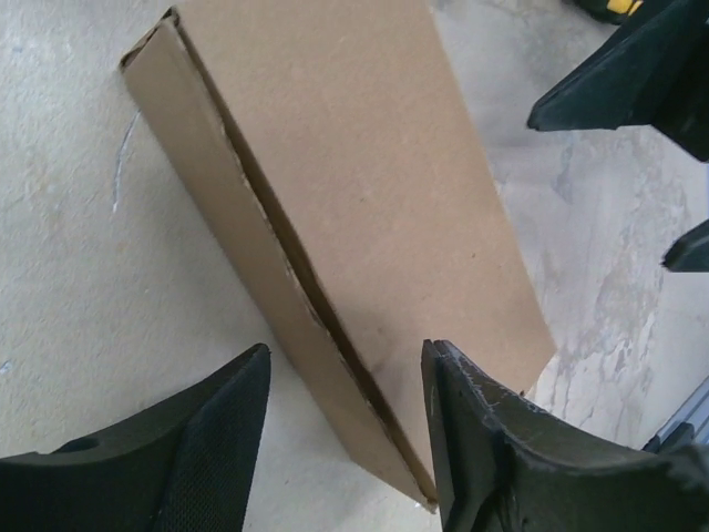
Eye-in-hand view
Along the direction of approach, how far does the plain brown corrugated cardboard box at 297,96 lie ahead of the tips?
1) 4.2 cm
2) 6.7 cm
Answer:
1
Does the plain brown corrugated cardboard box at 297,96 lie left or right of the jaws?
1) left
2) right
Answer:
1
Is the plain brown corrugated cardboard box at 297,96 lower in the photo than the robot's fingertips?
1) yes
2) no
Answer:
2
